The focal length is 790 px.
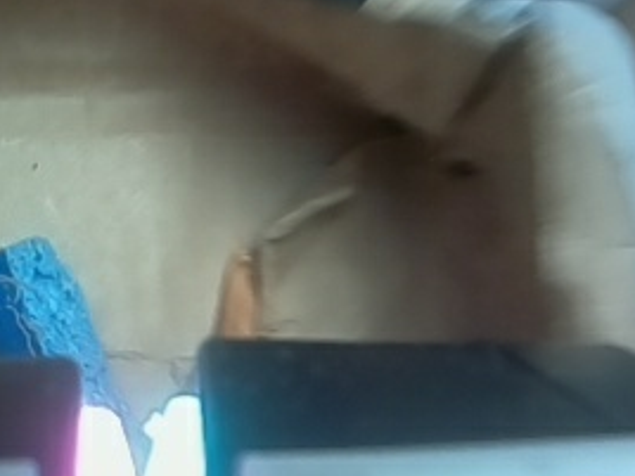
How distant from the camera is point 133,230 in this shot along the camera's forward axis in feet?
0.719

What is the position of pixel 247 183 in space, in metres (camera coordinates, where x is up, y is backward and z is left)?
(0.015, -0.231, 0.019)

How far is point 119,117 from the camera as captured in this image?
0.222 meters

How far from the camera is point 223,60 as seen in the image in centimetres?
22.8

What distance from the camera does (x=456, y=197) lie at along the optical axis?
0.794ft

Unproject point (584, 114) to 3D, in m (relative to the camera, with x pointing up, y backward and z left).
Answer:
(0.020, -0.139, -0.044)

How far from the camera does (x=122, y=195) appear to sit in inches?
8.66

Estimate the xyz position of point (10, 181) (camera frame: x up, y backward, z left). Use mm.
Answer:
(15, -209, 84)

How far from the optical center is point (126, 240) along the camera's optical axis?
21.8 centimetres

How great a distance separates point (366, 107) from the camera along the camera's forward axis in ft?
0.784

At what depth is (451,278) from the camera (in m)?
0.242

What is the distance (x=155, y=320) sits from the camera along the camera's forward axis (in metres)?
0.217
